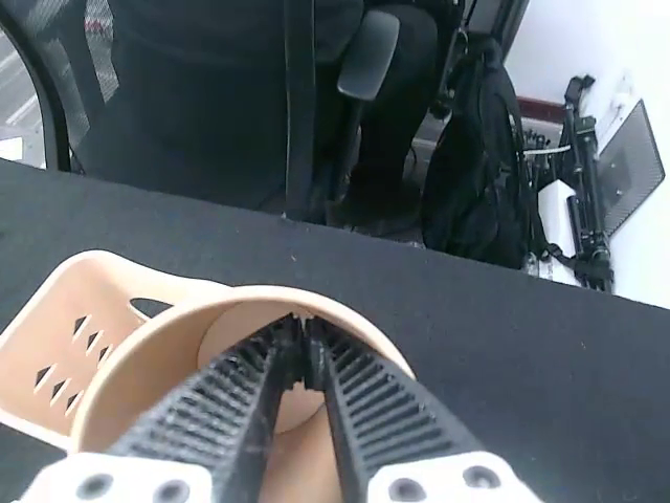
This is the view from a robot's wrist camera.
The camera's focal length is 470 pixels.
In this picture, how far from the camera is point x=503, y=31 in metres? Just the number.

0.936

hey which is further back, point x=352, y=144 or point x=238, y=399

point x=352, y=144

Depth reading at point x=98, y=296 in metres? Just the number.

0.214

